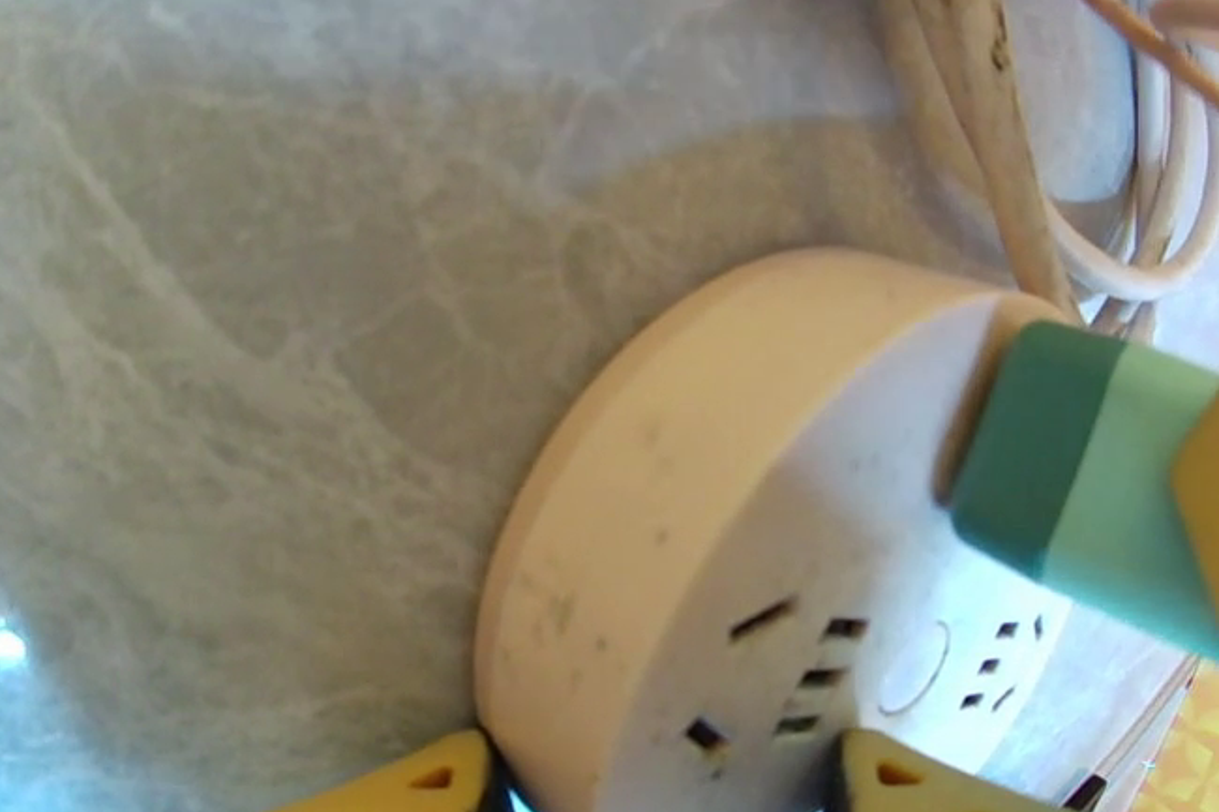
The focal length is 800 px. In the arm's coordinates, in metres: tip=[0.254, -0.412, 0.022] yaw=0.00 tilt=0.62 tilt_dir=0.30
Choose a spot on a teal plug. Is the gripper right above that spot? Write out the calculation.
Teal plug: pixel (1064, 497)
Spot straight below the gripper: (669, 756)
Offset right in the picture ≈ 0.023 m
Offset up in the picture ≈ 0.041 m
Picture right, in the arm's axes = (cos(yaw), sin(yaw)) = (cos(0.00), sin(0.00)) = (1.000, 0.000)
Picture up, in the arm's axes = (-sin(yaw), cos(yaw)) = (0.000, 1.000)
Move = offset right × picture right + offset up × picture up = 0.023 × (1.000, 0.000) + 0.041 × (0.000, 1.000) = (0.023, 0.041) m
Goal = tip + move = (0.254, -0.412) + (0.023, 0.041) = (0.277, -0.371) m
Length of the move = √(0.023² + 0.041²) = 0.047 m
Lined up (within 0.02 m)? 0.047 ≥ 0.02, so no
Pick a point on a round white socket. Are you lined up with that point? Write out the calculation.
Round white socket: pixel (730, 572)
Spot straight below the gripper: (669, 756)
Offset right in the picture ≈ -0.005 m, after correcting for the viewing angle (in raw pixels, the point is right of the landing spot)
Offset up in the picture ≈ 0.037 m
Picture right, in the arm's axes = (cos(yaw), sin(yaw)) = (cos(0.00), sin(0.00)) = (1.000, 0.000)
Picture up, in the arm's axes = (-sin(yaw), cos(yaw)) = (0.000, 1.000)
Move = offset right × picture right + offset up × picture up = -0.005 × (1.000, 0.000) + 0.037 × (0.000, 1.000) = (-0.005, 0.037) m
Goal = tip + move = (0.254, -0.412) + (-0.005, 0.037) = (0.249, -0.375) m
Length of the move = √((-0.005)² + 0.037²) = 0.037 m
Lined up (within 0.02 m)? 0.037 ≥ 0.02, so no
